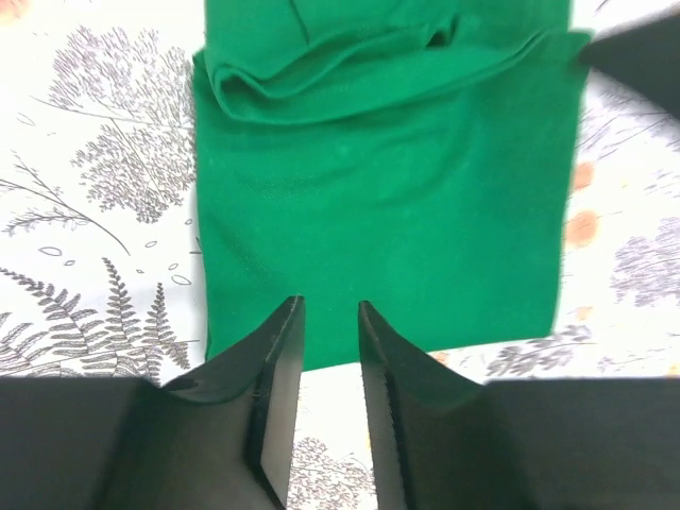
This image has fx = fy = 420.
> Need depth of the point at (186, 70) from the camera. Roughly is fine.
8 in or so.
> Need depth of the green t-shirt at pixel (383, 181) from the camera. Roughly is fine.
9 in or so.
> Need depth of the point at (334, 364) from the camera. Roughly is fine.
10 in or so.
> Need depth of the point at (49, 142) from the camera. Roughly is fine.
7 in or so.
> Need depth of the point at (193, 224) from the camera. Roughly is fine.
8 in or so.
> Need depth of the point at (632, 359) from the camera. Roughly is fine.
14 in or so.
